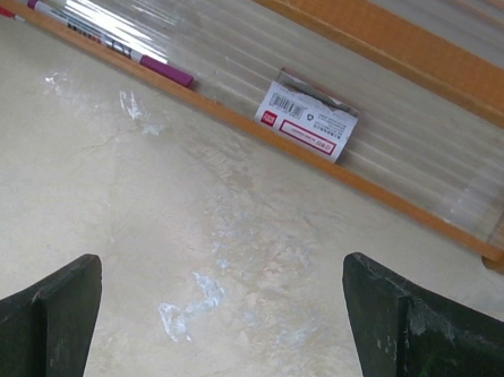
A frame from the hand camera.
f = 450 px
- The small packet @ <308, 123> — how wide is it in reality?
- 38 mm
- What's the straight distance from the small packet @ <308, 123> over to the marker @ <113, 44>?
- 160 mm
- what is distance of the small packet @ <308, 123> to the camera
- 326 mm
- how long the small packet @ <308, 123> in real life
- 68 mm
